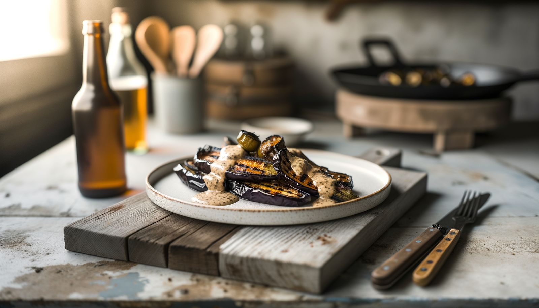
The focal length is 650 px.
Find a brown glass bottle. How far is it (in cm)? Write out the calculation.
Position in the image: (97, 122)
Edge pixels: (91, 20), (102, 197)
Size in the image = √((102 − 91)² + (197 − 20)²) = 177 px
Actual size ≈ 23.1 cm
Distance = focal length × actual size / size in the image = 650 × 23.1 / 177 = 84.8 cm
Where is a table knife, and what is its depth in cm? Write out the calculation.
Position in the image: (415, 250)
Edge pixels: (373, 286), (487, 193)
Size in the image = √((487 − 373)² + (286 − 193)²) = 147 px
Actual size ≈ 14.8 cm
Distance = focal length × actual size / size in the image = 650 × 14.8 / 147 = 65.4 cm
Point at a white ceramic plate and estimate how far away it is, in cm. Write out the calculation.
Position in the image: (271, 214)
Edge pixels: (150, 199), (389, 188)
Size in the image = √((389 − 150)² + (199 − 188)²) = 239 px
Actual size ≈ 26.8 cm
Distance = focal length × actual size / size in the image = 650 × 26.8 / 239 = 72.9 cm
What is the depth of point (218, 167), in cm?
75.7
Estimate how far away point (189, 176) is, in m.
0.78
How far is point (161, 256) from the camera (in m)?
0.67
